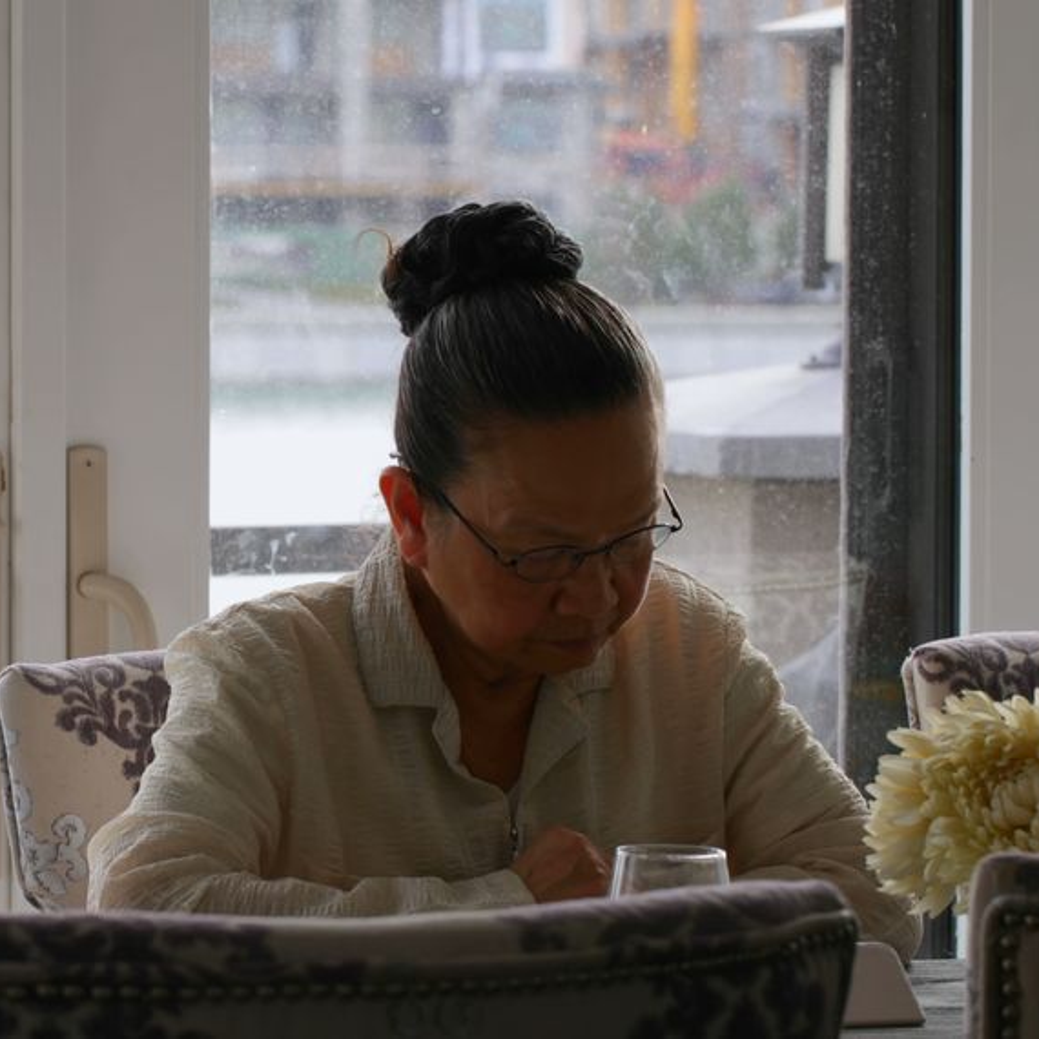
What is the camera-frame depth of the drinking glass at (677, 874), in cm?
238.3
